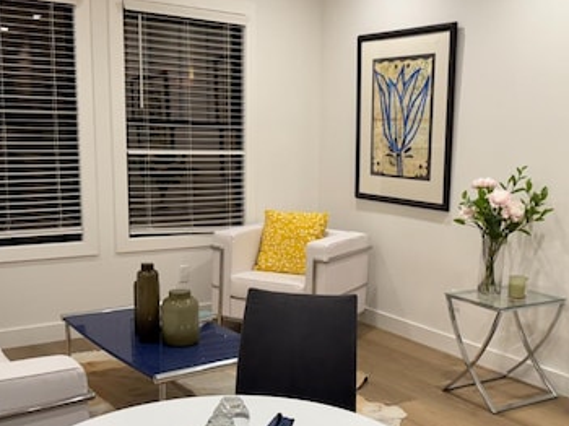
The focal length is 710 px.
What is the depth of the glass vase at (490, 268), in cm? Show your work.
Endpoints: (489, 237), (484, 294)
Physical size ≈ 30.7 cm
Apparent size = √((489 - 484)² + (294 - 237)²) = 57 px
Distance from the camera = focal length × physical size / apparent size = 710 × 30.7 / 57 = 382.4 cm
